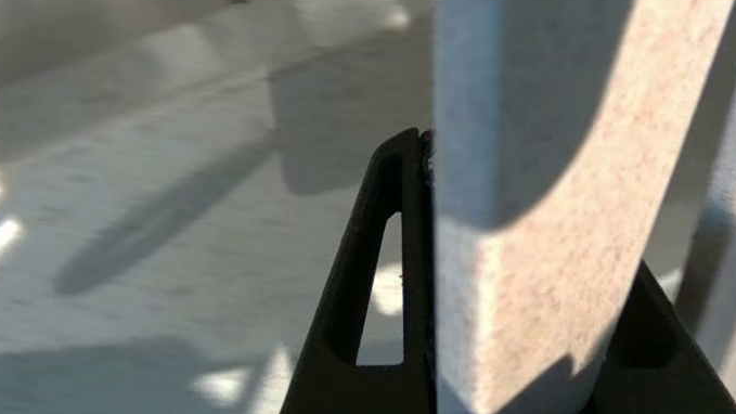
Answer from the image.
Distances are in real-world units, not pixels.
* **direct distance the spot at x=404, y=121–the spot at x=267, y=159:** 39 mm
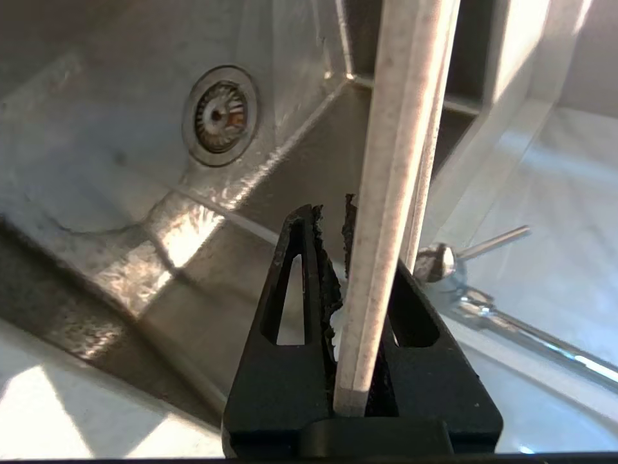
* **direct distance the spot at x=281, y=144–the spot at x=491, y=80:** 280 mm
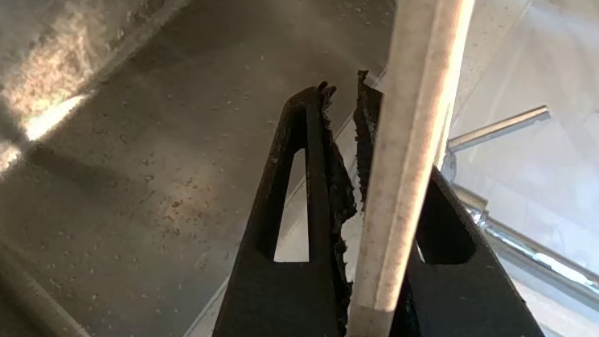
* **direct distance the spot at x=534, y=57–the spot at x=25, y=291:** 516 mm
